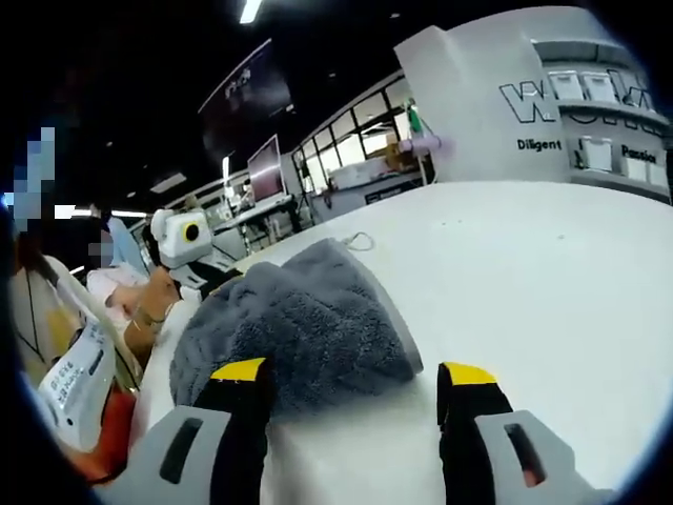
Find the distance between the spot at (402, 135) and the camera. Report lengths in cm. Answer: ~336.0 centimeters
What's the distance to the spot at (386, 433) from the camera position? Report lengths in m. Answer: ~0.104 meters
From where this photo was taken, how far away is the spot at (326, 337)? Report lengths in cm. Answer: ~13.7 centimeters
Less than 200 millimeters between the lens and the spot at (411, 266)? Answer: no
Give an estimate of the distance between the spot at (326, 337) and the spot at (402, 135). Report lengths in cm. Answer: ~405.7 centimeters
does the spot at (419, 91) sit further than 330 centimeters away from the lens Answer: no
